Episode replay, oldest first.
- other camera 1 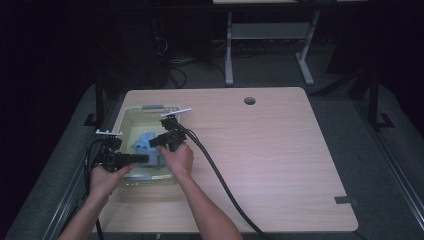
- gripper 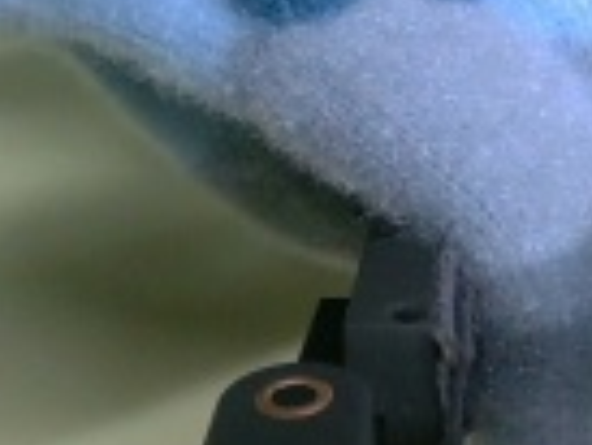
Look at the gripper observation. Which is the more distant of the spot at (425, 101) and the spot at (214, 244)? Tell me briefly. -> The spot at (214, 244) is further away.
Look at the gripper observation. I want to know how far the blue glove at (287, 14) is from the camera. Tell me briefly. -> I'd estimate 8.1 cm.
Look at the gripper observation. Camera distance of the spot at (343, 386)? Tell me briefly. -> Approximately 6.6 cm.
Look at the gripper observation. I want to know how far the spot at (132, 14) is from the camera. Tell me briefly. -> Around 8.4 cm.
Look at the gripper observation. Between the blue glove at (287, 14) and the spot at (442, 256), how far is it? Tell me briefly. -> Estimated: 2.5 cm.
